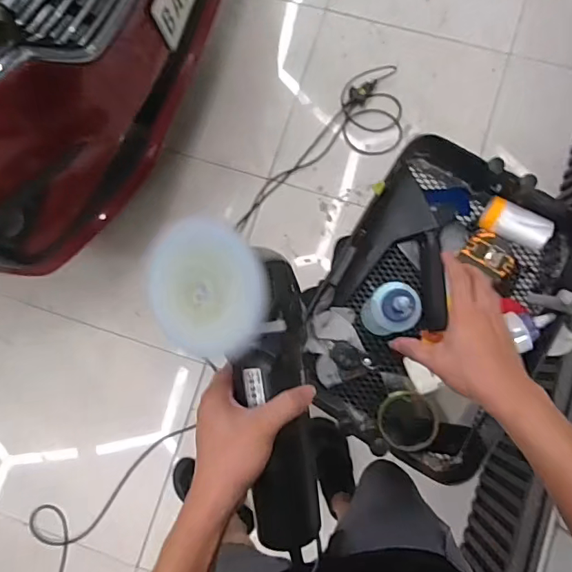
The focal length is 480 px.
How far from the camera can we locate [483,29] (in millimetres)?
1566

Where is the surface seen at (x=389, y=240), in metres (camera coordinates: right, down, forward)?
(0.160, -0.071, 0.747)

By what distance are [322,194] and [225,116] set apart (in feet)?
1.397

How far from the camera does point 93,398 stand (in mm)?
1522

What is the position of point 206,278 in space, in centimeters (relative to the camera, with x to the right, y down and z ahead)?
(-6.0, -0.6, 36.4)

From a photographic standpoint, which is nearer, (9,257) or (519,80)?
(9,257)

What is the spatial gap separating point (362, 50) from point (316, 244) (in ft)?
2.188

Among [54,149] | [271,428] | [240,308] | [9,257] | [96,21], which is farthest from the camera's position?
[54,149]

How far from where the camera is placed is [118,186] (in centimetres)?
127.9

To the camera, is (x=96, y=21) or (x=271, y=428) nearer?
(x=271, y=428)

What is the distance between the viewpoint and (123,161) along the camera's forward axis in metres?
1.264

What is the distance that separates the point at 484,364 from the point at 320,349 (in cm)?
30.2

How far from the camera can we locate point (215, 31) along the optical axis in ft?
5.249

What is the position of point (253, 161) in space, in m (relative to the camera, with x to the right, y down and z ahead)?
(-0.105, -0.399, 1.548)

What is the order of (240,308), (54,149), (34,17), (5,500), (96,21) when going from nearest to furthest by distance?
(240,308), (34,17), (96,21), (54,149), (5,500)

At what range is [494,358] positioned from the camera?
0.470 m

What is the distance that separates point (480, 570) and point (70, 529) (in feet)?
3.800

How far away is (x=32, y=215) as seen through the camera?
3.586 feet

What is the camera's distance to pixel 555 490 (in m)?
0.420

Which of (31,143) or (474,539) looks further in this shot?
(474,539)

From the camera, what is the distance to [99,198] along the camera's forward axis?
126.1 cm

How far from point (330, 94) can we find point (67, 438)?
1414 mm

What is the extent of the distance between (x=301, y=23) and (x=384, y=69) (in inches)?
13.63
